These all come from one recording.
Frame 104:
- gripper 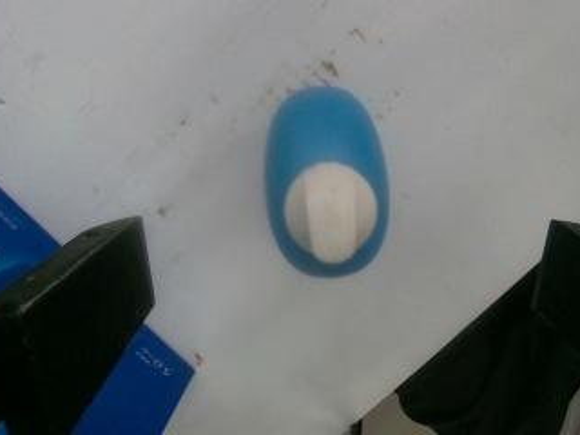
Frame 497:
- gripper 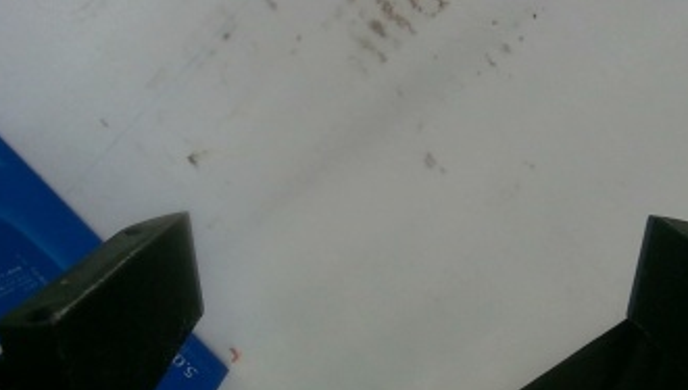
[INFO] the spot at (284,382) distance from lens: 315 mm
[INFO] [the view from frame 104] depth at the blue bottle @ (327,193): 133 mm
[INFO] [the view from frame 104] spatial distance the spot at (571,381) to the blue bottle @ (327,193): 455 mm
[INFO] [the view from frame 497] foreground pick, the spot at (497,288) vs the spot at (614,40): the spot at (614,40)
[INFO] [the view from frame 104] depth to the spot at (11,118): 328 mm
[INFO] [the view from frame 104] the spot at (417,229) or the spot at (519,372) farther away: the spot at (519,372)
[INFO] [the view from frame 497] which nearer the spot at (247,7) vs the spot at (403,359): the spot at (247,7)
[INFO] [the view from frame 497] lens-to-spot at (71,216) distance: 297 mm
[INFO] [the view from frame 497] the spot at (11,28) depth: 280 mm
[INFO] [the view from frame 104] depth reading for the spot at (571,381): 420 mm
